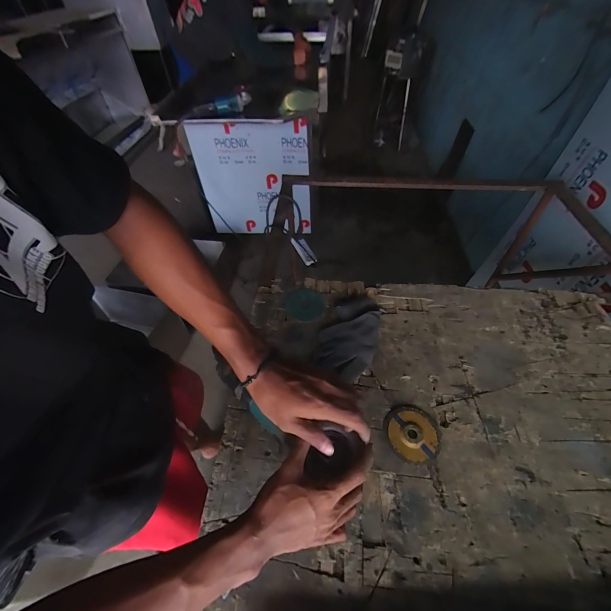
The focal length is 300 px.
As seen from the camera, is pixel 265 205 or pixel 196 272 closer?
pixel 196 272

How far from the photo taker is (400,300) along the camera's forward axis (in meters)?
0.67

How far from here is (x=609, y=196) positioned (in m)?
0.94

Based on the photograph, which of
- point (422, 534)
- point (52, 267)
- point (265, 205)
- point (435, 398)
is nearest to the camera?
point (52, 267)

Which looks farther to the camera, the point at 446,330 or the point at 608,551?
the point at 446,330

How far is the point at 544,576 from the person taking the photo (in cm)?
37.3

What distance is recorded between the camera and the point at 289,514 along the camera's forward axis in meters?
0.32

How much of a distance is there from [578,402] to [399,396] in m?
0.31

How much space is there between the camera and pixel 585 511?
1.375 feet

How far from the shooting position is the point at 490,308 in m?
0.65

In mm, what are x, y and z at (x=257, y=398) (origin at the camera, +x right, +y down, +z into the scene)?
(-59, 113, 362)

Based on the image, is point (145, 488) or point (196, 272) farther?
point (145, 488)

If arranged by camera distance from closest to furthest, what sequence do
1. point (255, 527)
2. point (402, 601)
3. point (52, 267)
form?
point (52, 267)
point (255, 527)
point (402, 601)

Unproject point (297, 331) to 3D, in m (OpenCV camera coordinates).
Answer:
(-0.017, 0.055, 0.632)

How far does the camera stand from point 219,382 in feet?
4.61

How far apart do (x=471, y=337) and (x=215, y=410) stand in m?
1.10

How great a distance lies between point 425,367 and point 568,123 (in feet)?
3.91

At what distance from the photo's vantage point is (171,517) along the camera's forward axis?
0.49 meters

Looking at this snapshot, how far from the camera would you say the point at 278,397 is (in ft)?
1.15

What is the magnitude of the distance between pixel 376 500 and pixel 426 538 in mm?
75

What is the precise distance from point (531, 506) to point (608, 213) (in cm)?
99.3

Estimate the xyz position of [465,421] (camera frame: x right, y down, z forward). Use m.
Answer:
(0.270, 0.197, 0.503)

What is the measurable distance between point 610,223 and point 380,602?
1.20 meters
